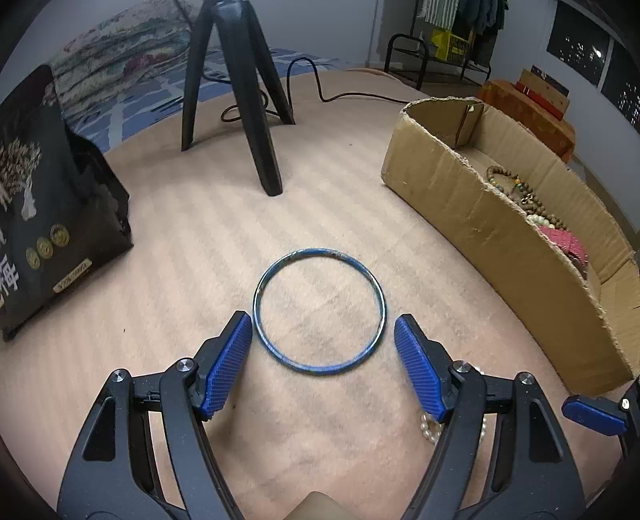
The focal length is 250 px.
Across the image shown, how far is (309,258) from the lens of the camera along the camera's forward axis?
0.471 feet

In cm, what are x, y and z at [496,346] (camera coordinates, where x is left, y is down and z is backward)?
(-10.6, 5.7, -11.3)

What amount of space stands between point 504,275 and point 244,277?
6.15 inches

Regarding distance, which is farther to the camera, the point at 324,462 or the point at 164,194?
the point at 164,194

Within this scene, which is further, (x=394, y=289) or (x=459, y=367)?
(x=394, y=289)

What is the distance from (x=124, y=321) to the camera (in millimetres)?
110

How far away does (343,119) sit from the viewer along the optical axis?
0.255m

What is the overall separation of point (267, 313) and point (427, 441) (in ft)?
0.351

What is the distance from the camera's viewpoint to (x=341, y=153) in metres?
0.210

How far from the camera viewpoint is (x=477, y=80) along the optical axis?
199.4cm

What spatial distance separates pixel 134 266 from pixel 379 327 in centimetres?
16.0

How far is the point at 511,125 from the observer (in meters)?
0.179

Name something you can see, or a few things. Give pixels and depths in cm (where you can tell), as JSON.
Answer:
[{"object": "blue bangle", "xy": [320, 311]}, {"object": "black tripod", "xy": [240, 92], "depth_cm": 13.7}, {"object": "box", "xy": [472, 216], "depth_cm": 12.0}, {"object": "black bag", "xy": [44, 208]}]

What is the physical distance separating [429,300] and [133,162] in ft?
1.000

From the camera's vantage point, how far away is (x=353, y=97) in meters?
0.302

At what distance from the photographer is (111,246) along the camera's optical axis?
0.412 feet

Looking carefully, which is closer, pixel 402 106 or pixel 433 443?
pixel 433 443

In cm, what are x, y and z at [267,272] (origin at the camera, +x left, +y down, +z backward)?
(3.0, 1.1, -13.5)
